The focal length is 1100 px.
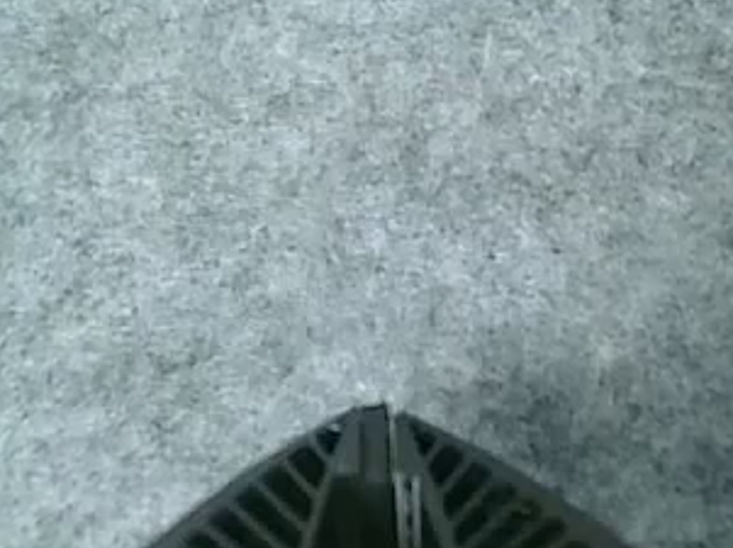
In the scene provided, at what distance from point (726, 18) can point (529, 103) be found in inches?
1.46

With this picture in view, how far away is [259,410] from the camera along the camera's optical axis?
0.167m

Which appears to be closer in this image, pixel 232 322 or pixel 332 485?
pixel 332 485

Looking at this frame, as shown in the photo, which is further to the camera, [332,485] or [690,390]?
[690,390]

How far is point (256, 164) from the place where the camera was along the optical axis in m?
0.180

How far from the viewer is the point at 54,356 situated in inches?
6.77

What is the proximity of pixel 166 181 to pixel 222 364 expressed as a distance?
0.032 m

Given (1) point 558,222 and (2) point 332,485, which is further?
(1) point 558,222

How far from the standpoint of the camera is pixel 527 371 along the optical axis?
0.166 m

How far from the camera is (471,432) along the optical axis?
164 millimetres

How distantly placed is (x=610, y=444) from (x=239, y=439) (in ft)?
0.179

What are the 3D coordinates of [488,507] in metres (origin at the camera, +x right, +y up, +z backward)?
(0.013, -0.024, -0.115)

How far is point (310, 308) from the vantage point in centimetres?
17.1

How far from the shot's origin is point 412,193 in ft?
0.578

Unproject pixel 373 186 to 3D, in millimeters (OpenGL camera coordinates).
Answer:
(1, 14, -177)

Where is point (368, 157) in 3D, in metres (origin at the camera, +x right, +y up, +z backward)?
(0.000, 0.019, -0.179)

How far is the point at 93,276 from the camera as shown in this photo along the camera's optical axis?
176 mm

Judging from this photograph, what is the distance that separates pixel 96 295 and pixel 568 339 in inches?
2.88

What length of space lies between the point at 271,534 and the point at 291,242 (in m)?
0.069

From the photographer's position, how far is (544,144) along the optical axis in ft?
0.581

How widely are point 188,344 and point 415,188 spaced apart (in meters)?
0.043
